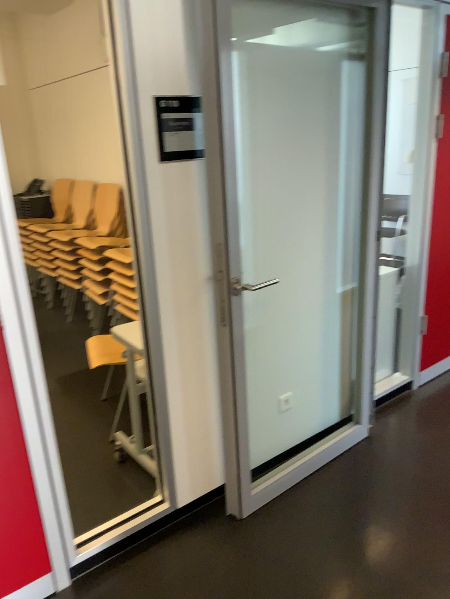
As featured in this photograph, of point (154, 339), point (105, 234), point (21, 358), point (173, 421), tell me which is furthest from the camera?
point (105, 234)

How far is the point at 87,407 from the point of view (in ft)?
10.2

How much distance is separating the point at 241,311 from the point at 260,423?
1.95 feet

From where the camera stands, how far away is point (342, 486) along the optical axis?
2.30 metres

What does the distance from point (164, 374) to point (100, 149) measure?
9.91 feet

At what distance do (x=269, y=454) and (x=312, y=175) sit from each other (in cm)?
133

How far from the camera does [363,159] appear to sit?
87.8 inches

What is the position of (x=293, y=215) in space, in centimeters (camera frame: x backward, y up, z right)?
(-220, 34, 30)

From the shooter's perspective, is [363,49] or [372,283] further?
[372,283]

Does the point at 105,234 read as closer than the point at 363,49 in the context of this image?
No

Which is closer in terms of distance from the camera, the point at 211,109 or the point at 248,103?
the point at 211,109

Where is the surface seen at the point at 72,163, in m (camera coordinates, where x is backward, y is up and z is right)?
(-4.65, 1.21, -1.41)

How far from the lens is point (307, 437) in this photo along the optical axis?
2.58 m

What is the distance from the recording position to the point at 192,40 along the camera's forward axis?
1673mm

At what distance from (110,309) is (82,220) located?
126 cm

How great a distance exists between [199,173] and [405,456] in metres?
1.76

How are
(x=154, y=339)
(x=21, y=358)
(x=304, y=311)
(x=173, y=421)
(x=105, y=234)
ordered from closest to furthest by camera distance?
(x=21, y=358)
(x=154, y=339)
(x=173, y=421)
(x=304, y=311)
(x=105, y=234)

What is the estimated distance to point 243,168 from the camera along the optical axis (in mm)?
1964

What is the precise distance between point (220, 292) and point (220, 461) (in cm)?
76

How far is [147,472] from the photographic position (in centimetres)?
230

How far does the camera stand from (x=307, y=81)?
2.09m

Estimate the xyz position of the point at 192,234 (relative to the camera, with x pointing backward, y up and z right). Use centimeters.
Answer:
(-188, 22, -12)

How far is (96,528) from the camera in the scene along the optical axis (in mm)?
1982
